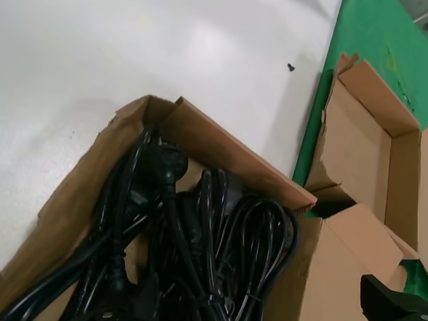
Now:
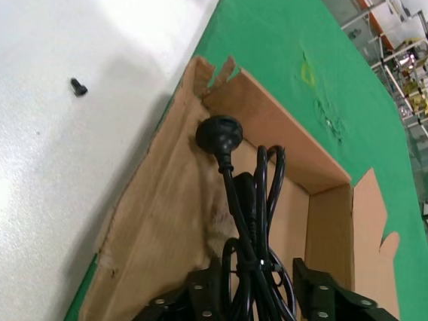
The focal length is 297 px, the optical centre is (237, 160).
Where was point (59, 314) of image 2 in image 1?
[297, 153]
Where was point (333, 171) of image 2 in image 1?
[409, 120]
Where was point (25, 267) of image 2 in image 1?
[286, 133]
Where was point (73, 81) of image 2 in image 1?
[288, 64]
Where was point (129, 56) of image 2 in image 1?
[304, 53]
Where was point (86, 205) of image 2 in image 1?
[299, 116]
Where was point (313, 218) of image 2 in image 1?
[394, 149]
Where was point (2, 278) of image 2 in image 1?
[281, 135]
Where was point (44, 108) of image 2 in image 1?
[281, 75]
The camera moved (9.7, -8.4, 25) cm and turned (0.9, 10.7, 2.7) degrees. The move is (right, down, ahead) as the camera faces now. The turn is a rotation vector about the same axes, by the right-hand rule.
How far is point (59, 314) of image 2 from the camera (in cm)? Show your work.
Match in image 1: (297, 153)
Lens distortion: small
With the camera's turn undone = (297, 153) rotated by (-0.9, -10.7, -2.7) degrees = (240, 156)
Shift in x = 240 - 59 = 181 px
Pixels from centre = 240 - 237 = 3 px
Depth = (focal length × move right - pixels from centre × move ahead) / shift = (297 × 9.7 - 3 × 25) / 181 = (2880.9 - 75) / 181 = 2805.9 / 181 = 15.5 cm
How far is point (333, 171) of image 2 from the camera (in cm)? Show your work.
Match in image 1: (409, 120)
Lens distortion: small
With the camera's turn undone = (409, 120) rotated by (-0.9, -10.7, -2.7) degrees = (339, 122)
Shift in y = 122 - 171 = -49 px
Pixels from centre = 122 - 160 = -38 px
Depth = (focal length × move down - pixels from centre × move ahead) / shift = (297 × (-8.4) - (-38) × 25) / (-49) = (-2494.8 - (-950)) / (-49) = -1544.8 / (-49) = 31.5 cm
